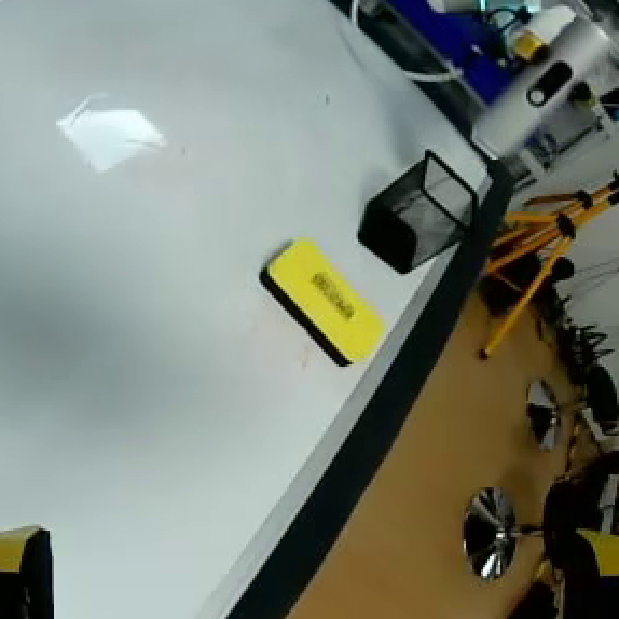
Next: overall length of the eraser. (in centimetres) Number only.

11.6

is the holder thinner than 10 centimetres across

yes

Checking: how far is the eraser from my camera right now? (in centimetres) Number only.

36.7

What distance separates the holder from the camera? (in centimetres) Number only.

41.0

